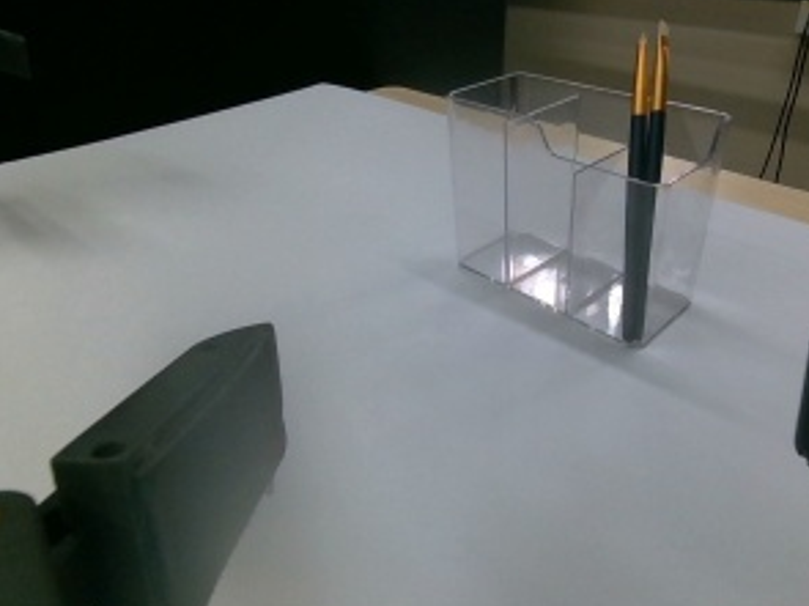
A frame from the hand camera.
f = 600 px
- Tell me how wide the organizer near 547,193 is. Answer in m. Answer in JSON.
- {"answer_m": 0.133}
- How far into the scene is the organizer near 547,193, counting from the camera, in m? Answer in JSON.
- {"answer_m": 0.281}
